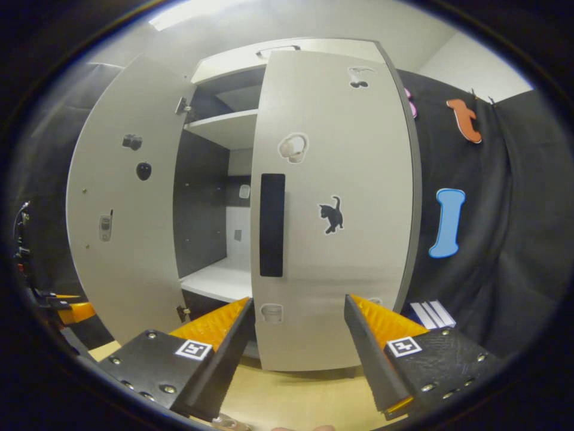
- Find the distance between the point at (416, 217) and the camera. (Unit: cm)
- 26 centimetres.
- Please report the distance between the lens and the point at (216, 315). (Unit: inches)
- 4 inches.
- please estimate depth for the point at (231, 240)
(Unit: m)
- 0.67 metres.
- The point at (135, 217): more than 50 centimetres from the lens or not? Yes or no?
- No.
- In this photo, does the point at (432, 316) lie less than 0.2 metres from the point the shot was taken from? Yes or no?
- No.
